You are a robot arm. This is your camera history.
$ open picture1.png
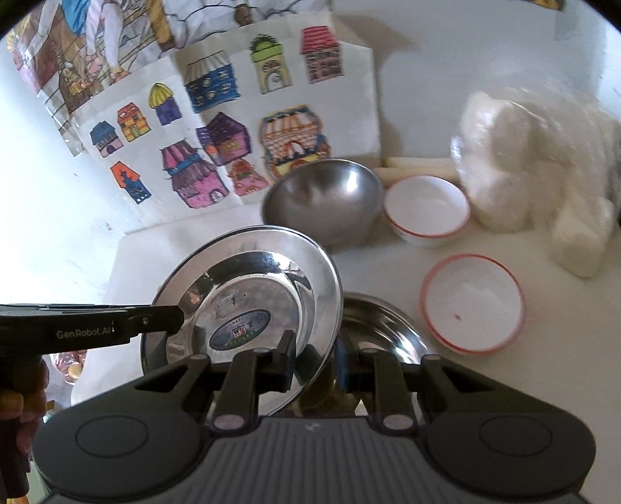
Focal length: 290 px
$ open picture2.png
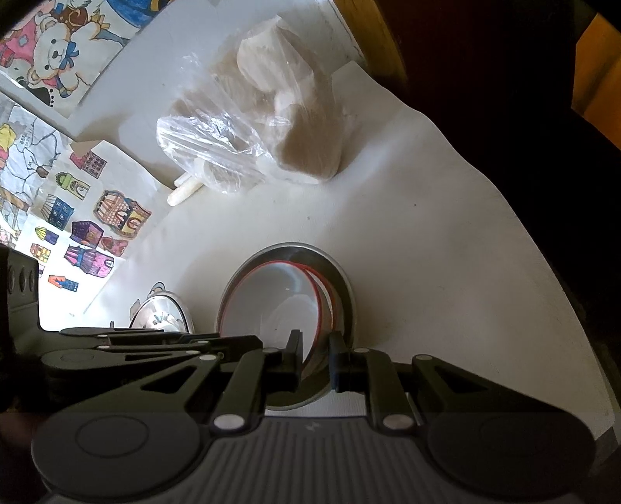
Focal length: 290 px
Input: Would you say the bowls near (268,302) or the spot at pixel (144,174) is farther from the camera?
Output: spot at pixel (144,174)
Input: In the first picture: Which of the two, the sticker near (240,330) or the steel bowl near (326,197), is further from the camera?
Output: steel bowl
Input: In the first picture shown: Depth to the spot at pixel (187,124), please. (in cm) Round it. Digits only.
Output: 28
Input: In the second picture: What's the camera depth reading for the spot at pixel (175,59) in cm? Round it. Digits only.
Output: 26
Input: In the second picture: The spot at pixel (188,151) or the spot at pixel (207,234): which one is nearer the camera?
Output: spot at pixel (188,151)
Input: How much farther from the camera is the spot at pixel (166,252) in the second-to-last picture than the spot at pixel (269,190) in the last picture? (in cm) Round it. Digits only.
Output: 5
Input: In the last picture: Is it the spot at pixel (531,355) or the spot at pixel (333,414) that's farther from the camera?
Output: spot at pixel (333,414)
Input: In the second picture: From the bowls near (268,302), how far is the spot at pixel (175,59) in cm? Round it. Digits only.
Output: 33
